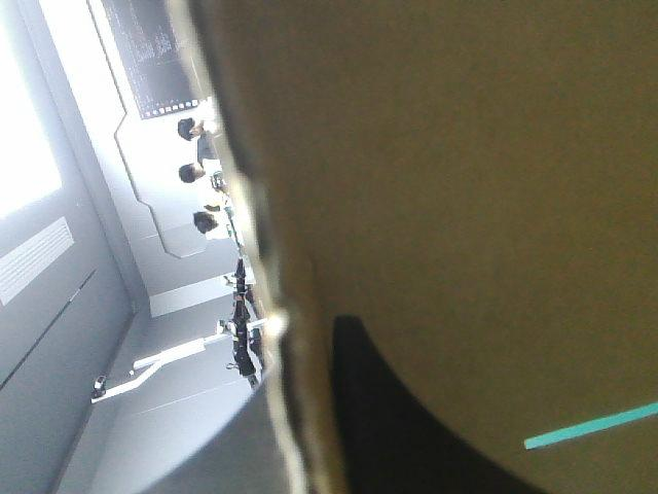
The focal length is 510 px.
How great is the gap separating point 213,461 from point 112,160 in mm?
3353

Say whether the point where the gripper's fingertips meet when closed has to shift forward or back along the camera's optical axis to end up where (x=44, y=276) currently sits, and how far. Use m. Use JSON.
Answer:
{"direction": "forward", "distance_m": 2.240}

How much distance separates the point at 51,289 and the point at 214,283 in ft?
3.79

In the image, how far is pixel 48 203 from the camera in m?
2.57

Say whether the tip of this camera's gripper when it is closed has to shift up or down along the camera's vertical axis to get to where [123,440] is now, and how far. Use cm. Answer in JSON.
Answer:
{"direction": "down", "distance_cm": 101.3}

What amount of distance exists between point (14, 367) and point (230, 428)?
231.9 cm

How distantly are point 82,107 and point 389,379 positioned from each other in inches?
132.77

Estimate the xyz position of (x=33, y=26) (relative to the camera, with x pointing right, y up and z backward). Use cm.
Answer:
(-160.8, 107.9, -283.6)

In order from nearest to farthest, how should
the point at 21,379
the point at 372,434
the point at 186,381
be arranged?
the point at 372,434 → the point at 21,379 → the point at 186,381

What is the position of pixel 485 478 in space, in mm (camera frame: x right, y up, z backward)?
(19, -30, -60)

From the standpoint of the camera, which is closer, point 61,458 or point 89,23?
point 61,458

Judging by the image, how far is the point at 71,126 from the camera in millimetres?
2980

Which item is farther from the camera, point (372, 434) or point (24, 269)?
point (24, 269)

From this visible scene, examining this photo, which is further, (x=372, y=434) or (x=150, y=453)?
(x=150, y=453)

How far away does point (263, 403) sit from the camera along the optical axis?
8.0cm

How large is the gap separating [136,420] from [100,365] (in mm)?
334

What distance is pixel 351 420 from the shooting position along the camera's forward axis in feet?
0.26

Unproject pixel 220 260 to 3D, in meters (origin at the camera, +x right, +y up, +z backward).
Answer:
(-0.697, -0.263, -3.400)

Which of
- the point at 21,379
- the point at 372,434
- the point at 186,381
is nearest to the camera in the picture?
the point at 372,434

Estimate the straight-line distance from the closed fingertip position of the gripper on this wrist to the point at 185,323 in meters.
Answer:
3.27

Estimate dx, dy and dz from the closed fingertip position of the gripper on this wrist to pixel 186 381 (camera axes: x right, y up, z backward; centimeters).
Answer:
(-77.5, -86.3, -274.3)

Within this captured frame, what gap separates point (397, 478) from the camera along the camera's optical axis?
0.06m

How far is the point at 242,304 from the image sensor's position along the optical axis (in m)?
2.14

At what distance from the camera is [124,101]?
308.9 centimetres

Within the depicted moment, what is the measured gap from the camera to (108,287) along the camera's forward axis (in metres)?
2.95

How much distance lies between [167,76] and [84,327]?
60.47 inches

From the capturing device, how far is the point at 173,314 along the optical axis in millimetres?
3317
